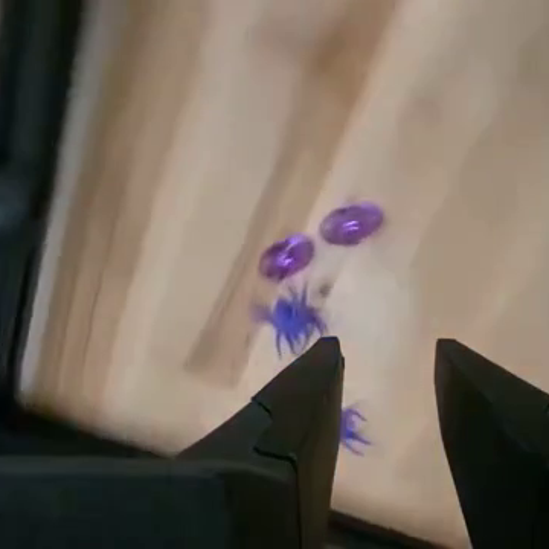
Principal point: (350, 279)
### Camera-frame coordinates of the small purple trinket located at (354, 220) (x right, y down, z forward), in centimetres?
(0.2, -2.2, 18.8)

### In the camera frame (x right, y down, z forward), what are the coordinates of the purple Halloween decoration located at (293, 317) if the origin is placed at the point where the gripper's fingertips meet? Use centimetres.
(-3.3, -0.3, 9.6)

